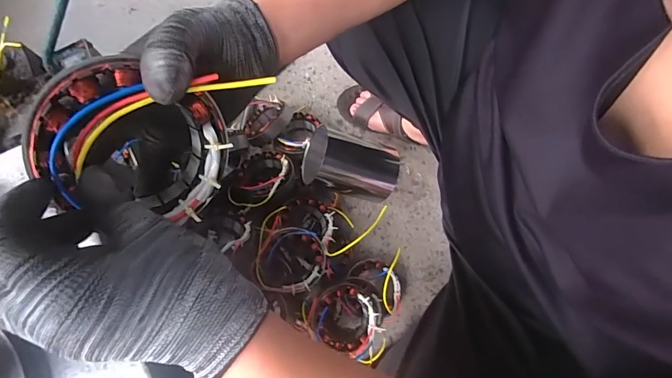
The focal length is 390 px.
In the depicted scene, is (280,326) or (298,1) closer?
(280,326)

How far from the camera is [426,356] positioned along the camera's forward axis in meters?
0.39

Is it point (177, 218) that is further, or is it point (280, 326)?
point (177, 218)

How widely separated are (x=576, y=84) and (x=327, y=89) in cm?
71.2

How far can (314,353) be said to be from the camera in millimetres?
243

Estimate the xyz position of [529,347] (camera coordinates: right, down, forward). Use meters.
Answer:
(0.184, 0.151, 0.372)

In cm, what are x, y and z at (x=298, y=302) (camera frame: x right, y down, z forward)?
(-6.9, 20.8, 71.3)

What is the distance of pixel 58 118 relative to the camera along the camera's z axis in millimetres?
223

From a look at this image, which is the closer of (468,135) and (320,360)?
(320,360)

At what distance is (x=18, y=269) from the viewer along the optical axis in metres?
0.17

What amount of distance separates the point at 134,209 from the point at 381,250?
65.4 cm

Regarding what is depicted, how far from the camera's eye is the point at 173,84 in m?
0.22

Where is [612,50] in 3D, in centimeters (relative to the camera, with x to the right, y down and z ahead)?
(17.0, -8.5, 24.0)

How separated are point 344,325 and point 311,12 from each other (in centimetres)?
61.8

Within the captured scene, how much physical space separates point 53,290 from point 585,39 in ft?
1.07

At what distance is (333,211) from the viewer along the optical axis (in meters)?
0.78

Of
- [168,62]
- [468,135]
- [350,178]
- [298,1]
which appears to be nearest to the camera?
[168,62]

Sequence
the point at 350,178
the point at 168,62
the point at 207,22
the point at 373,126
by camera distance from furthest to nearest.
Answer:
the point at 373,126, the point at 350,178, the point at 207,22, the point at 168,62

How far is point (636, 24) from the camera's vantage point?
22.5 cm

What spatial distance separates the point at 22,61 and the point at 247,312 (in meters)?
0.58

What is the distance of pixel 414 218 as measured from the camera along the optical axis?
850 mm

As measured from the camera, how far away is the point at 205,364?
0.22 metres

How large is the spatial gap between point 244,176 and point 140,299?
0.61 m
